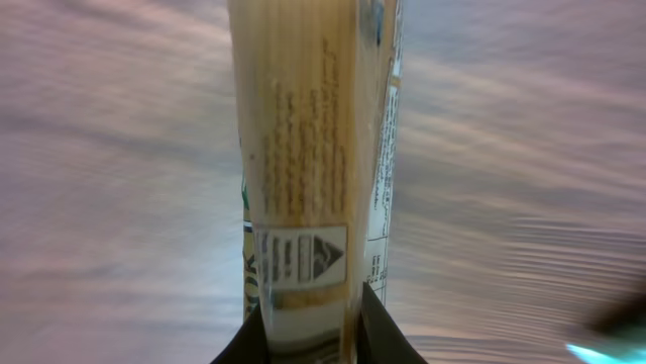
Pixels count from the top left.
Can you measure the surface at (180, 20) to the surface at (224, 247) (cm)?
They're about 12.8 cm apart.
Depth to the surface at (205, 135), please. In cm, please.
About 18.0 cm.
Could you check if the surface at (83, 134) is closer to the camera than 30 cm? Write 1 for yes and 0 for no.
1
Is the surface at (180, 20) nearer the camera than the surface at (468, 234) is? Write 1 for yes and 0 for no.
1
